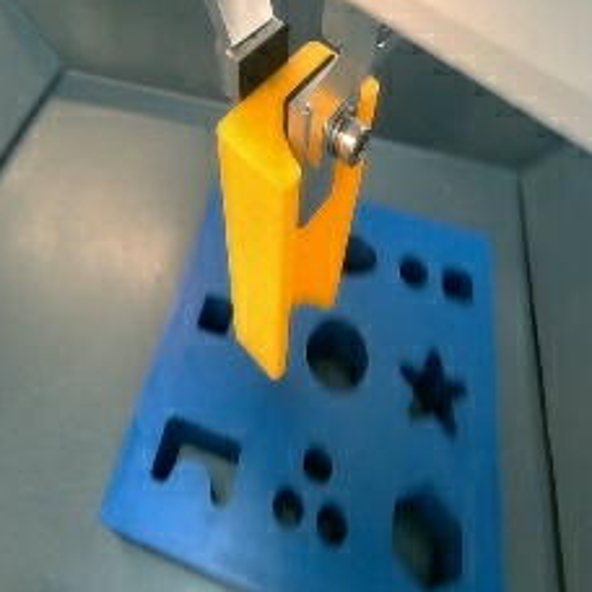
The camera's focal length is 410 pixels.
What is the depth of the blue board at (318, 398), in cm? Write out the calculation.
Real span ≈ 22.9 cm
Opposite edges: (147, 388), (494, 410)
Span in pixels = √((494 - 147)² + (410 - 388)²) = 348 px
Distance = focal length · real span / span in pixels = 410 · 22.9 / 348 = 27.0 cm
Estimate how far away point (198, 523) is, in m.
0.235
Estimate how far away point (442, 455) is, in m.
0.251
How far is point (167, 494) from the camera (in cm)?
24.2
